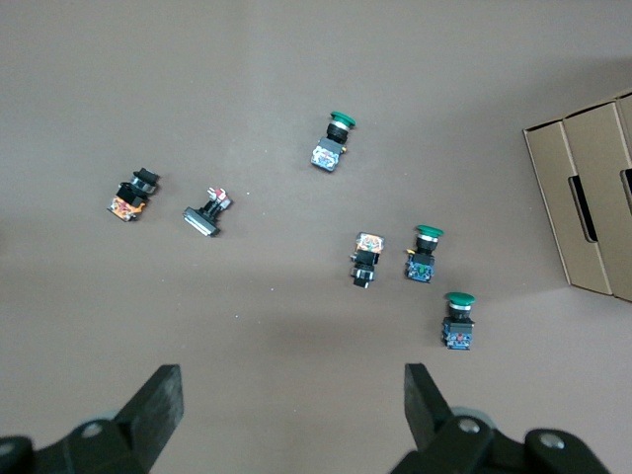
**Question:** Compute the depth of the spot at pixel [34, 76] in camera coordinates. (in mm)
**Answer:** 547 mm

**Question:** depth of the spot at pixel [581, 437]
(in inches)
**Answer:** 22.9 in

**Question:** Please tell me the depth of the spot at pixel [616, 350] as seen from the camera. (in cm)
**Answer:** 57.4 cm

